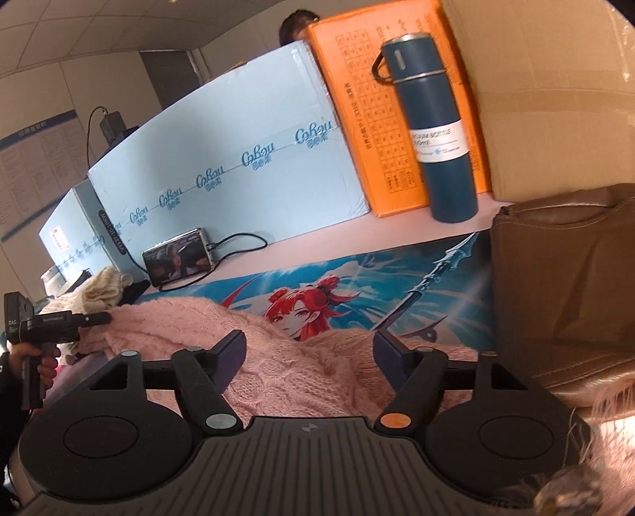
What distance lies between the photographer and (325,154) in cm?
39.5

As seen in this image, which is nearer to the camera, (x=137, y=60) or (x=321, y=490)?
(x=321, y=490)

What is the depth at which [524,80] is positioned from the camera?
7.78 inches

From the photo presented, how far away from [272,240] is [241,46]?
424.1cm

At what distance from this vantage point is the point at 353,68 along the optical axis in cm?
30.8

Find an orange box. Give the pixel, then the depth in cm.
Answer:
(377, 119), 33.7 cm

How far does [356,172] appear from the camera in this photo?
40.6cm

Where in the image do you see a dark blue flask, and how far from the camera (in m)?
(432, 131), 0.274 m

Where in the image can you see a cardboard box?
(556, 99)

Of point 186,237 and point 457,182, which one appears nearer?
point 457,182

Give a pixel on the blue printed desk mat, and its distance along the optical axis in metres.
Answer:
[377,274], 0.295 metres

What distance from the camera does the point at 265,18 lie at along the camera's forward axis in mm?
2992

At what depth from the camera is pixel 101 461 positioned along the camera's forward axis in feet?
0.11

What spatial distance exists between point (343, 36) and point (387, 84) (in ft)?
0.28

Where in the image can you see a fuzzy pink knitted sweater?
(301, 368)

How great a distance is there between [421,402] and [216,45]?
4808mm

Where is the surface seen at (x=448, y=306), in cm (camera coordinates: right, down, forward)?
(11.2, 3.4, 21.5)

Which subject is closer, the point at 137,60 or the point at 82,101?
the point at 82,101

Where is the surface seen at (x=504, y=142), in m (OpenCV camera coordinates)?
(0.223, -0.138, 0.261)

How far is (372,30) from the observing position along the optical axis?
0.28 metres

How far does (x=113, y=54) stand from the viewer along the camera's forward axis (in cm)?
212.8

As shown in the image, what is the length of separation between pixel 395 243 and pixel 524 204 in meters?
0.16
